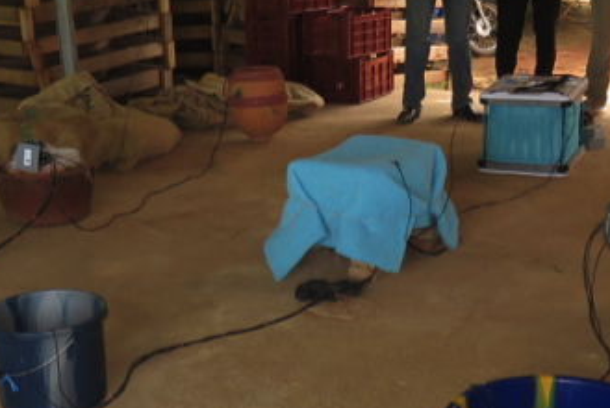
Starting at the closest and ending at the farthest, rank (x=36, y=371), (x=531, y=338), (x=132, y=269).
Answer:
(x=36, y=371), (x=531, y=338), (x=132, y=269)

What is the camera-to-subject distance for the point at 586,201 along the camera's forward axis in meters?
5.62

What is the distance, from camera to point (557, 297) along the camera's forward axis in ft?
14.3

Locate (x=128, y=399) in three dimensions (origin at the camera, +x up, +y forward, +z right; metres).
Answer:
(-0.69, 3.58, -0.62)

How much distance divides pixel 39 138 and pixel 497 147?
8.88 ft

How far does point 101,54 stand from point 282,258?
3.83 meters

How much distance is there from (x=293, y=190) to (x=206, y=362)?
0.96 meters

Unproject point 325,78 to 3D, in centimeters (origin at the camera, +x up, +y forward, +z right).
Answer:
(102, 824, 17)

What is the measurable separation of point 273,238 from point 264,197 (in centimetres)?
124

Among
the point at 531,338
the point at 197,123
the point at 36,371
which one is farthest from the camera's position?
the point at 197,123

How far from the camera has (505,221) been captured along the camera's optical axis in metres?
5.32

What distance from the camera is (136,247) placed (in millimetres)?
5093

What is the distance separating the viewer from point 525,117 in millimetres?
6024

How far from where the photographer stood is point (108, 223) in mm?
5437

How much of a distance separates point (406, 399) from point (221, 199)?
2.54 meters

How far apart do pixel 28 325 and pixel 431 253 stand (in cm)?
203

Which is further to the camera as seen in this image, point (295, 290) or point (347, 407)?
point (295, 290)

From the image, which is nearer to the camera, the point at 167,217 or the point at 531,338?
the point at 531,338

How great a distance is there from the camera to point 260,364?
12.5 feet

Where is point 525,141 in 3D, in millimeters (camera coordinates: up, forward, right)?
(375, 6076, 1329)

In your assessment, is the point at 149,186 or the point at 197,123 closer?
the point at 149,186

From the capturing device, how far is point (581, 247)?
194 inches

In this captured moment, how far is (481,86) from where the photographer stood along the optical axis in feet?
33.5
